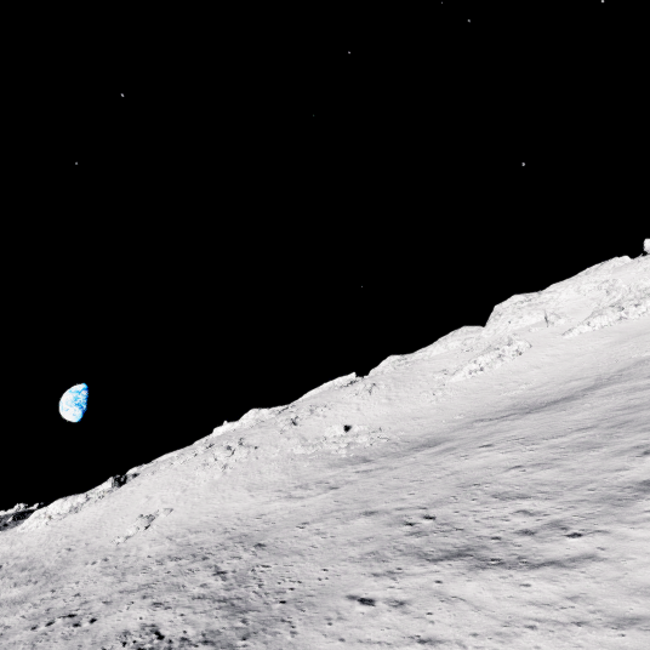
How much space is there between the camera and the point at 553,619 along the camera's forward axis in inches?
421

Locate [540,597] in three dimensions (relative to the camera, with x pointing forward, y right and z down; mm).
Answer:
(11633, 6351, 8106)

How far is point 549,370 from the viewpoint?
149 ft

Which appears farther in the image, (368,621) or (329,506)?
(329,506)

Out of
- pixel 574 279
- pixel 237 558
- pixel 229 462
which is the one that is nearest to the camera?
pixel 237 558

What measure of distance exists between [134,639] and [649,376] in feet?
124

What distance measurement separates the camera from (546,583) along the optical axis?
477 inches

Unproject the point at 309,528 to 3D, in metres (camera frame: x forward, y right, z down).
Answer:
(22.37, -0.92, 11.85)

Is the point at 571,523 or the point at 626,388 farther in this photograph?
the point at 626,388

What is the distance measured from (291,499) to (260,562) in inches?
427

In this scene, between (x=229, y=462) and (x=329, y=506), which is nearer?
(x=329, y=506)

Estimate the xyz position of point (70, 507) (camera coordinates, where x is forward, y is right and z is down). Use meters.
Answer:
(49.33, -33.12, 23.92)

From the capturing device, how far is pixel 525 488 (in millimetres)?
18646

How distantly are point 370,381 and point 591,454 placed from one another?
140 feet

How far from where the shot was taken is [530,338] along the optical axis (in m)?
56.7

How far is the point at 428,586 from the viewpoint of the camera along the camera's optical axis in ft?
45.0

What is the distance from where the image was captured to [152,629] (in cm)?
1589

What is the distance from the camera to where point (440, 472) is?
80.9 ft

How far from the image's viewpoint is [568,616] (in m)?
10.6

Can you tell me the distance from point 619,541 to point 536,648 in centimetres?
529

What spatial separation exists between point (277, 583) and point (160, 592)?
7.58m

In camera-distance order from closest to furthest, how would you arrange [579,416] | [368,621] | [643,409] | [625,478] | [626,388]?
[368,621] < [625,478] < [643,409] < [579,416] < [626,388]

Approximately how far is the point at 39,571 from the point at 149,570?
652 inches
